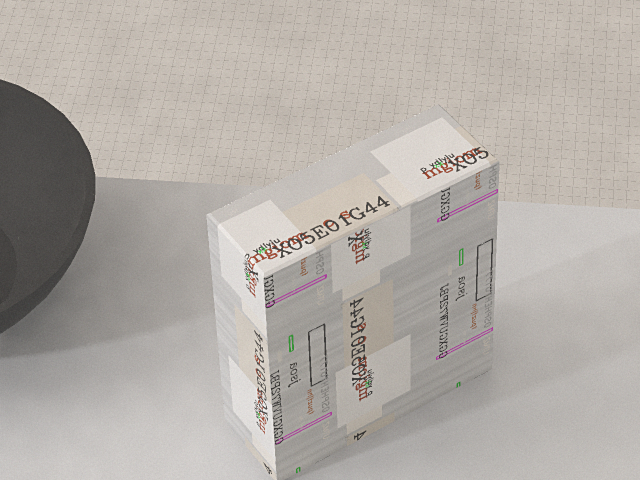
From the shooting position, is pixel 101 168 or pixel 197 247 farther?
pixel 101 168

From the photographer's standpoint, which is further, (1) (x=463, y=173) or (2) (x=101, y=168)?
(2) (x=101, y=168)

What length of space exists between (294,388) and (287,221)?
0.052m

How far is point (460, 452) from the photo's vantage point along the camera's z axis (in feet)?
2.209

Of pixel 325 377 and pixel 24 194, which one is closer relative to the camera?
pixel 325 377

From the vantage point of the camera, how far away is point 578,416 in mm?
682

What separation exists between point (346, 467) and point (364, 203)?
90mm

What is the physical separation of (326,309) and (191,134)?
3.967 feet

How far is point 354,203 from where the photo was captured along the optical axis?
622mm

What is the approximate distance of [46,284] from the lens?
677 mm

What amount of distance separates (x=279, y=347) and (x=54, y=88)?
50.00 inches

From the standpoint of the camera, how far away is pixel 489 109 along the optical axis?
184.0cm

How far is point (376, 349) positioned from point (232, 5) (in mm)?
1307

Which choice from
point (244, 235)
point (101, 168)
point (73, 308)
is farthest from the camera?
point (101, 168)

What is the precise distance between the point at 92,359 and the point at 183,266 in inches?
1.82

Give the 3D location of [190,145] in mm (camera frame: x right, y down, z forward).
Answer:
(-101, -74, 1821)

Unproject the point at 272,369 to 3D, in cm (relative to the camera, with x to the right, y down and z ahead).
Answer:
(-1.3, 3.5, 63.2)

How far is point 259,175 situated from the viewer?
5.888 ft

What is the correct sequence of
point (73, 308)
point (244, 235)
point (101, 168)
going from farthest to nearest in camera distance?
point (101, 168)
point (73, 308)
point (244, 235)

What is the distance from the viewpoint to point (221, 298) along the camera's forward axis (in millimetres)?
640

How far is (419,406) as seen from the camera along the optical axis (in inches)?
26.93

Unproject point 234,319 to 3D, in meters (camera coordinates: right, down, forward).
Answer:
(-0.023, 0.022, 0.638)

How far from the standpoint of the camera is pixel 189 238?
0.737 m
